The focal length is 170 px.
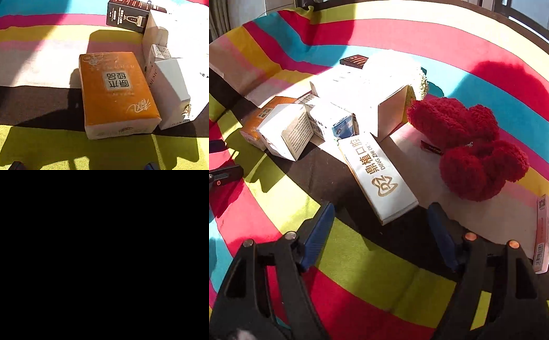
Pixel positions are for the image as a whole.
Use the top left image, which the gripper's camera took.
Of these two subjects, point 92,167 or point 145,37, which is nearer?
point 92,167

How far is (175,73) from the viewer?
12.6 cm

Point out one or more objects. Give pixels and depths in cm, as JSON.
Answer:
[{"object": "orange tissue pack", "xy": [116, 94], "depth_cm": 12.3}, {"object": "black box", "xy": [129, 14], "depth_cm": 22.9}]

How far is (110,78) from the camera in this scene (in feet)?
0.43

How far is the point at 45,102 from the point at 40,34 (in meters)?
0.12

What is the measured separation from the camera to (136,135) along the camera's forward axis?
132 mm

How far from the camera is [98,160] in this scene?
4.56 inches

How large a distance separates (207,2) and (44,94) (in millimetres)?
344

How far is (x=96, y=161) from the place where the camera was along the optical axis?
11.5cm

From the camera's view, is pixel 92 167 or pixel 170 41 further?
pixel 170 41

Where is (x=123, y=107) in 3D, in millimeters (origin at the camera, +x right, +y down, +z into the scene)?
(13, 15, 117)

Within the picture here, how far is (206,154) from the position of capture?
0.13m

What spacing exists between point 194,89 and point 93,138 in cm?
8.4

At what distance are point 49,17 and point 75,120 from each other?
7.97 inches

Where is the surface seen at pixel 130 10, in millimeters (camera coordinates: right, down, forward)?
(37, -105, 226)

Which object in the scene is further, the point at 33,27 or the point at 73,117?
the point at 33,27

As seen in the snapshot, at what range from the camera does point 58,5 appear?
280mm

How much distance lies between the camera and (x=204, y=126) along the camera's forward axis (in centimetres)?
14.6
